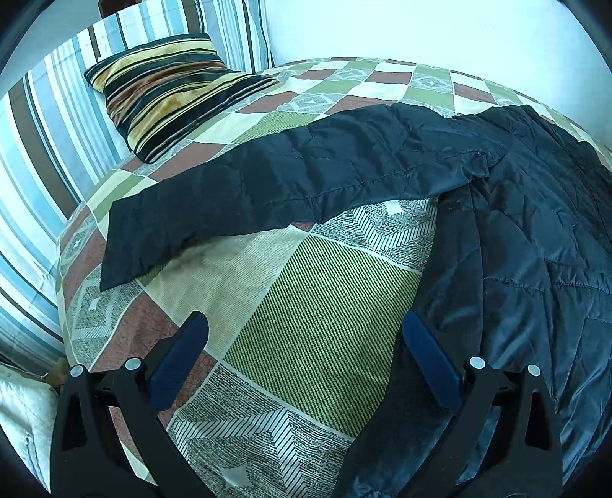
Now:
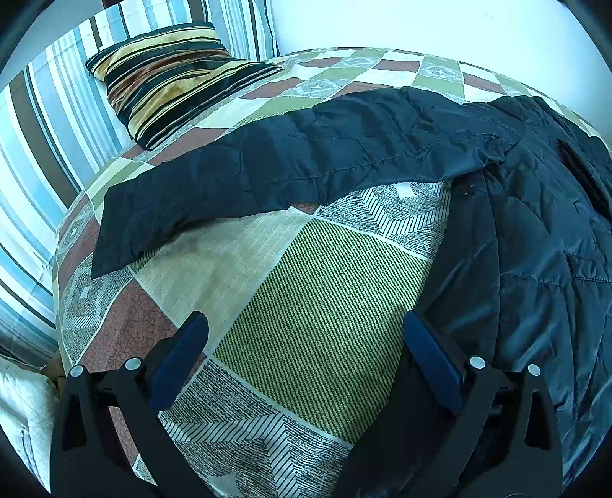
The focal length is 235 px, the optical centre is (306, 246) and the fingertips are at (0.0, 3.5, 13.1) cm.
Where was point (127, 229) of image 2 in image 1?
[135, 245]
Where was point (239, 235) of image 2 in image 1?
[242, 251]
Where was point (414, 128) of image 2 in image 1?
[403, 147]
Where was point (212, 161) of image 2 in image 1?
[214, 181]
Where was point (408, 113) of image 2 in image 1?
[398, 132]
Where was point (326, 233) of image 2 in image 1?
[321, 248]
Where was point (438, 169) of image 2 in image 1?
[424, 187]
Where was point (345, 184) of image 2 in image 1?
[338, 203]
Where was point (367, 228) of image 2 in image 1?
[358, 243]
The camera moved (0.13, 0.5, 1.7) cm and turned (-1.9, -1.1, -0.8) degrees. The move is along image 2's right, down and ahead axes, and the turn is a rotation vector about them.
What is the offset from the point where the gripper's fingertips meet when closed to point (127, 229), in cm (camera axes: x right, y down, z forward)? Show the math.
In image 1: (135, 245)
Lens distortion: too large to triangulate
Estimated depth ≈ 16.7 cm
Right of the camera ≈ -16.3 cm
Down from the camera ≈ -1.5 cm
From the fingertips = (right, down, depth) - fingertips = (-16.3, -1.5, 16.7) - (0.0, 3.5, 13.1) = (-16.3, -5.0, 3.6) cm
Between the fingers? no
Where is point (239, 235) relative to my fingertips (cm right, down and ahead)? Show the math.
In image 1: (242, 251)
Lens distortion: small
Corrected for the turn = (242, 251) rotated by (1.9, 1.1, 0.8) degrees = (247, 242)
Disparity in x = 247 - 239 = 8 px, too small to triangulate
Estimated depth ≈ 15.4 cm
Right of the camera = (x - centre x) × depth / focal length = (239 - 306) × 15.4 / 235 = -4.4 cm
Down from the camera = (y - centre y) × depth / focal length = (235 - 246) × 15.4 / 235 = -0.7 cm
From the fingertips = (right, down, depth) - fingertips = (-4.4, -0.7, 15.4) - (0.0, 3.5, 13.1) = (-4.4, -4.2, 2.3) cm
Between the fingers? no
